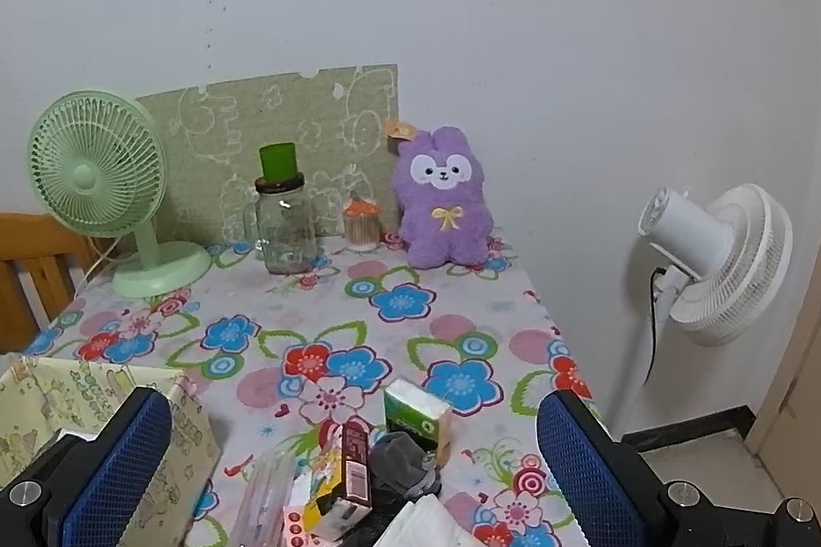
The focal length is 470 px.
> Listing them left to right as the camera sees them, which should I name first, the white fan or the purple plush rabbit?
the purple plush rabbit
> Is a right pan the correct fix for the white fan being off-centre?
yes
> Which side of the patterned green board located at 213,129 would you tap to send it toward the middle of the picture, right or left?
left
> To drag the patterned green board located at 213,129 away from the centre of the photo, which way should it be pulled, left or right?
left
